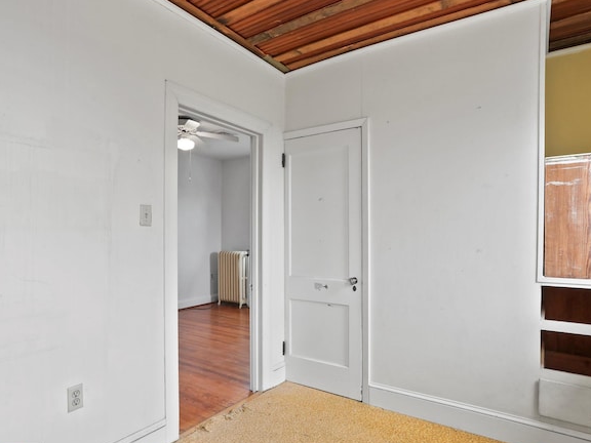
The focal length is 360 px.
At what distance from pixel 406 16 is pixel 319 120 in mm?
915

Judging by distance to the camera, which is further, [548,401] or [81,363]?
[548,401]

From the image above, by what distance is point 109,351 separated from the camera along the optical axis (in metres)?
1.79

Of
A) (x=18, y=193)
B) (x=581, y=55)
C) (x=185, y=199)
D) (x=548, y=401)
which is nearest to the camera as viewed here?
(x=18, y=193)

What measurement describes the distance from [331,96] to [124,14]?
1500 mm

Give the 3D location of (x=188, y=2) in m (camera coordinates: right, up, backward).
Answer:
(-0.63, 1.29, -2.13)

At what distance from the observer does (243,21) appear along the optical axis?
2317 mm

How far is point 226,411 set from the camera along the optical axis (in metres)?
2.45

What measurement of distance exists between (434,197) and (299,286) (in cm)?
125

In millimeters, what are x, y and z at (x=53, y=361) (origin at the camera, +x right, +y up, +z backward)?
(-1078, -625, -1578)

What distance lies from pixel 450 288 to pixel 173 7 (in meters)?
2.43

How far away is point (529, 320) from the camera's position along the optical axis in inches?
81.7

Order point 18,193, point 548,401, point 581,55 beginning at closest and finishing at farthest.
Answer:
point 18,193, point 548,401, point 581,55

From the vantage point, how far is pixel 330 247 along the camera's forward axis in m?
2.77

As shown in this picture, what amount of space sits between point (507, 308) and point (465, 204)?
665 mm

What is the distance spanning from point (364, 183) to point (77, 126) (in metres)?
1.80

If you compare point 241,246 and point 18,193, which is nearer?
point 18,193

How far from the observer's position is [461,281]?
2.28m

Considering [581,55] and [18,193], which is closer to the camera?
[18,193]

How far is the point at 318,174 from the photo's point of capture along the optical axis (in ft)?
9.33

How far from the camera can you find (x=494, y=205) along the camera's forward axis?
7.17ft

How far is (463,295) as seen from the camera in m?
2.26

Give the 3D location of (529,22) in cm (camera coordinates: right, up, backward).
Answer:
(136, 116, -211)
